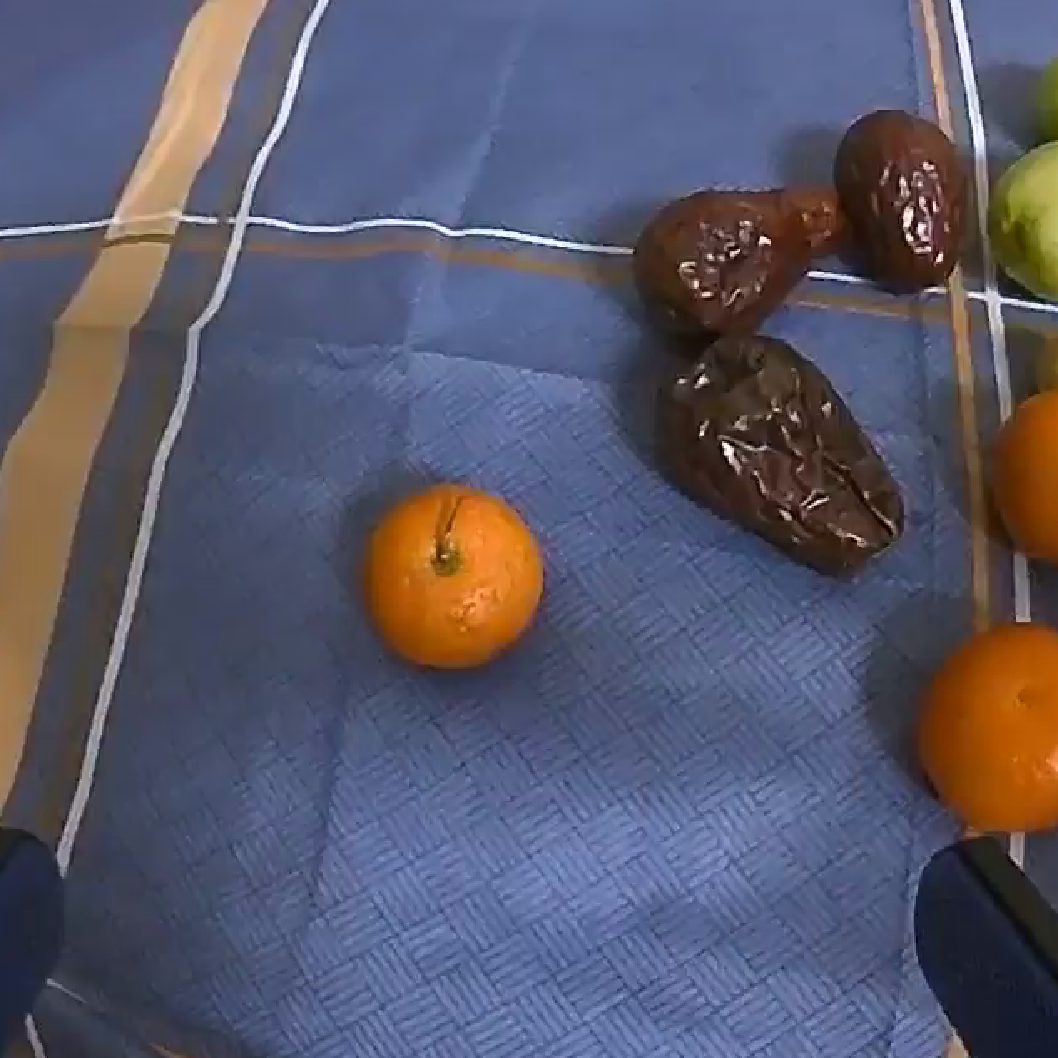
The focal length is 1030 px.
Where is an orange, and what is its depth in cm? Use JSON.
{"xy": [450, 575], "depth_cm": 19.1}
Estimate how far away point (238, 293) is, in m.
0.26
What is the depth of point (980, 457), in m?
0.21
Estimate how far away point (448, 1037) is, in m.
0.18
